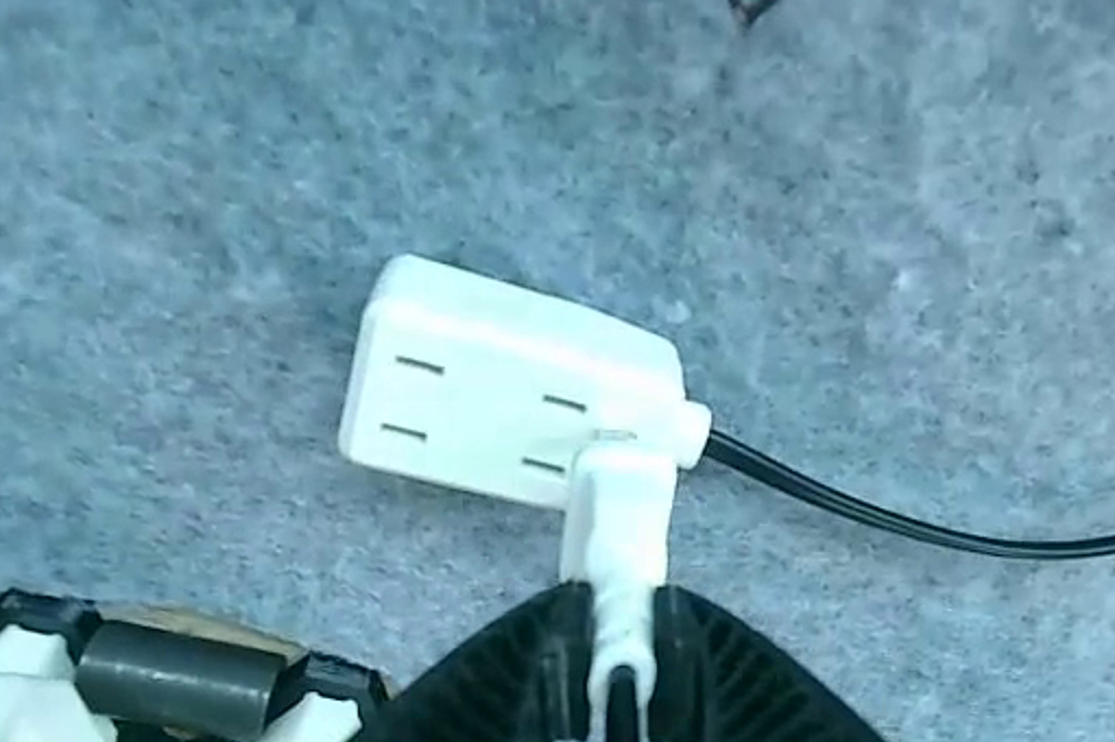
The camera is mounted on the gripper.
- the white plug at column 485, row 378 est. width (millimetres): 32
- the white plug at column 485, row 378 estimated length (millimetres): 54
